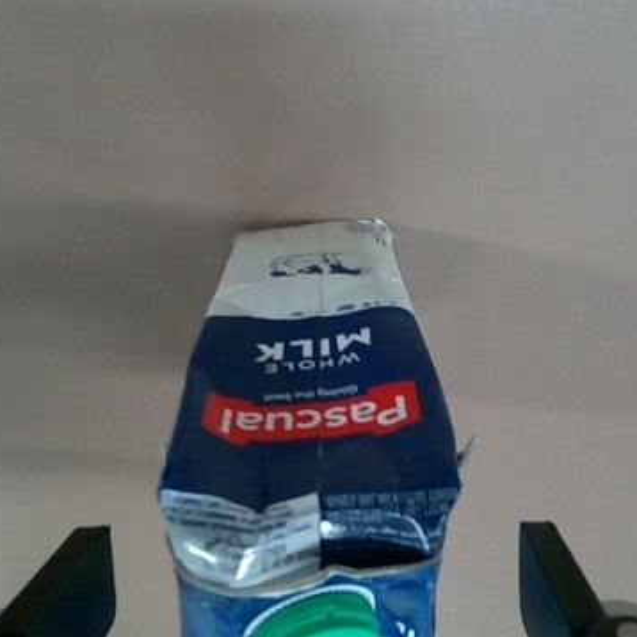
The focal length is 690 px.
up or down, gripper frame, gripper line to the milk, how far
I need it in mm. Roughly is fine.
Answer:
up 20
